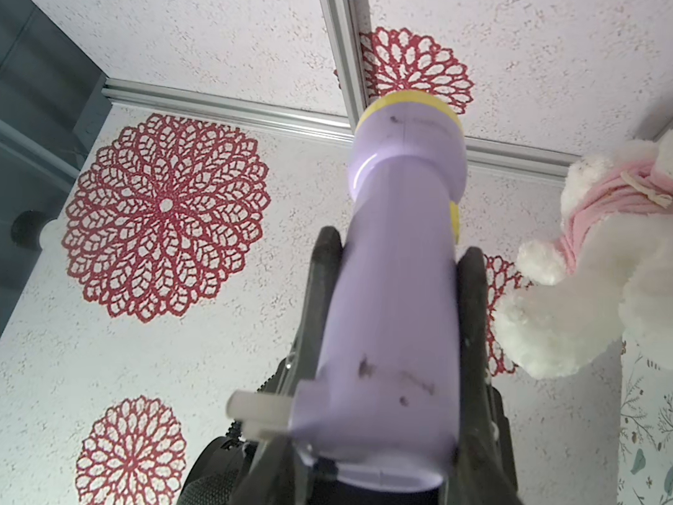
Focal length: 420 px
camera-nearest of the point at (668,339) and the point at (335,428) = The point at (335,428).
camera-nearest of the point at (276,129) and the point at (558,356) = The point at (558,356).
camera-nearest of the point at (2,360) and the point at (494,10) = The point at (494,10).
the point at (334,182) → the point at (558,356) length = 477 millimetres.
